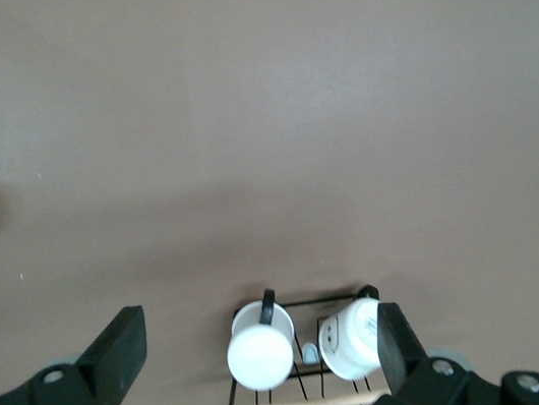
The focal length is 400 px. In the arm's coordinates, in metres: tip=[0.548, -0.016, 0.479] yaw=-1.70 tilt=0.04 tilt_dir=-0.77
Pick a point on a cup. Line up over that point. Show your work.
Cup: pixel (259, 353)
Where the gripper would land: (271, 179)
Gap right in the image ≈ -0.017 m
Gap up in the image ≈ -0.210 m
Image right, in the arm's axes = (cos(yaw), sin(yaw)) = (cos(-1.70), sin(-1.70)) = (-0.129, -0.992)
Image up, in the arm's axes = (-sin(yaw), cos(yaw)) = (0.992, -0.129)
Move = gap right * image right + gap up * image up = -0.017 * (-0.129, -0.992) + (-0.210) * (0.992, -0.129) = (-0.206, 0.044) m
New position = tip + move = (0.548, -0.016) + (-0.206, 0.044) = (0.342, 0.028) m
Distance to move = sqrt((-0.206)^2 + 0.044^2) = 0.211 m
Lined up already (within 0.02 m)? 0.211 >= 0.02, so no
